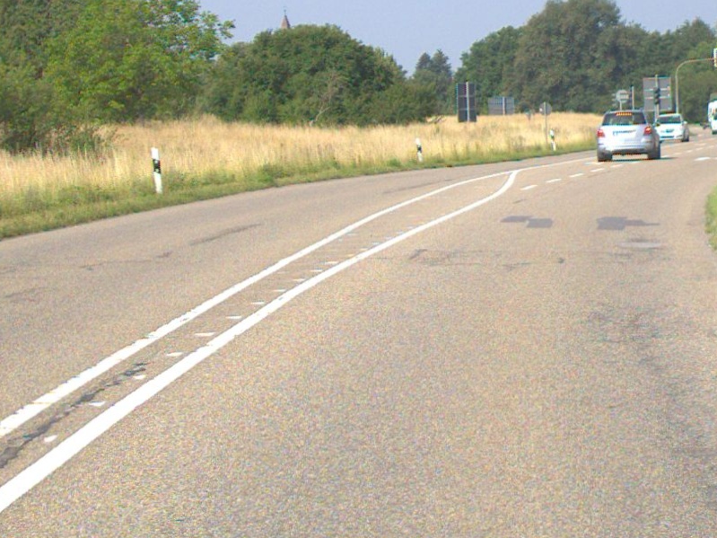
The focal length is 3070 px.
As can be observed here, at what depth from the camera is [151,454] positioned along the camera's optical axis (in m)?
14.4

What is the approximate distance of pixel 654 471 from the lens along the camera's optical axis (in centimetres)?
1417

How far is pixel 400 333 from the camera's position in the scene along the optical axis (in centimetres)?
2265

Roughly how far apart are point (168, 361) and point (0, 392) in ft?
8.02

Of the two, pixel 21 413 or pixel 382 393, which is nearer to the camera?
pixel 21 413

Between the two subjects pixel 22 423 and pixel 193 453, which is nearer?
pixel 193 453

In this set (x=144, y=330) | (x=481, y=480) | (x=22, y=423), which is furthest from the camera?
(x=144, y=330)

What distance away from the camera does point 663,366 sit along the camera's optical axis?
67.4 ft

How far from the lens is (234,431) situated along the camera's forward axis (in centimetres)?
1555

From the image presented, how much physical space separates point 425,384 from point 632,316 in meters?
6.95

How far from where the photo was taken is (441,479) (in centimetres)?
1380

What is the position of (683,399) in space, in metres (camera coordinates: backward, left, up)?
(-18.12, -1.92, -0.76)

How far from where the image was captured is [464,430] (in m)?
15.8

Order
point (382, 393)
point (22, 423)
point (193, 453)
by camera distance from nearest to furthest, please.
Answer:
point (193, 453) < point (22, 423) < point (382, 393)

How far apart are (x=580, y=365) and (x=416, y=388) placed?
234cm

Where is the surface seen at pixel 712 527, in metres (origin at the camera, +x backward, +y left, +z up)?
(-12.30, -1.41, -1.03)

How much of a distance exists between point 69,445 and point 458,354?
21.6 ft

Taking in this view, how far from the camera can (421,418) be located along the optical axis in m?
16.3

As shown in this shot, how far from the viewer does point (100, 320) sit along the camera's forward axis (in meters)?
23.6

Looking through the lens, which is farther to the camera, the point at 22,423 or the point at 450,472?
the point at 22,423

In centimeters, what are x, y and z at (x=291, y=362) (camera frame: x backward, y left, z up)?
(-1974, 43, -59)

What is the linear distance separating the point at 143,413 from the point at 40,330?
6.23m

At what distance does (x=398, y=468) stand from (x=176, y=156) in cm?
4215
